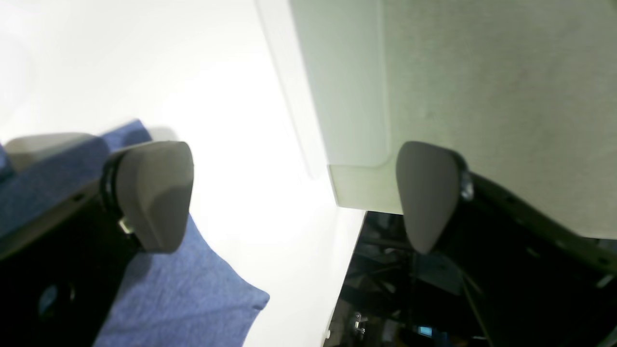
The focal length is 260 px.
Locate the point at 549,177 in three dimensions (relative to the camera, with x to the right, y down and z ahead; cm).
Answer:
(25.4, 0.4, 27.6)

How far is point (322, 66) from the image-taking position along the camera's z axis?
0.988 feet

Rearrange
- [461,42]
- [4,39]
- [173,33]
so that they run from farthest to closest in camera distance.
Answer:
[461,42] → [173,33] → [4,39]

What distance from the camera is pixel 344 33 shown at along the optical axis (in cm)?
27.0

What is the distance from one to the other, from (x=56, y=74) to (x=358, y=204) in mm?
367

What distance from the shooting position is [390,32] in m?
0.253

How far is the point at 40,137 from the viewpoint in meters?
0.118

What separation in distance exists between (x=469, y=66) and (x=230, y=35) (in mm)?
216

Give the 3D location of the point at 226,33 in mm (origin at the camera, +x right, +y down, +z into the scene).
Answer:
(-65, -112, 210)

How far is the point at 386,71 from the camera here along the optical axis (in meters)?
0.275

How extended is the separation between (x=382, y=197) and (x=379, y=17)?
0.759 feet

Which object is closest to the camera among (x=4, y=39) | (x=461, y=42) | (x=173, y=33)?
(x=4, y=39)

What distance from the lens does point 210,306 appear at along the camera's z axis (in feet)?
0.682

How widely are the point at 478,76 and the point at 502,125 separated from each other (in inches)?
2.27

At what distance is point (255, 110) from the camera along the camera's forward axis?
24.8cm

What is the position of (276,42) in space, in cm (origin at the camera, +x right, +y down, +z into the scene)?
(-3.2, -13.1, 26.4)

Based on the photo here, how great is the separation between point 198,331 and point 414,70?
30.2 centimetres

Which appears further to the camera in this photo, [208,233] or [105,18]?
[208,233]

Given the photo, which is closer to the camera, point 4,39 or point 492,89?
point 4,39

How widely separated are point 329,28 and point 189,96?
16.9 cm

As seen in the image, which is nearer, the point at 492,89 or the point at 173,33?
the point at 173,33

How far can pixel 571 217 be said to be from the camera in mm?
290

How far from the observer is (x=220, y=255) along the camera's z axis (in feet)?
0.737
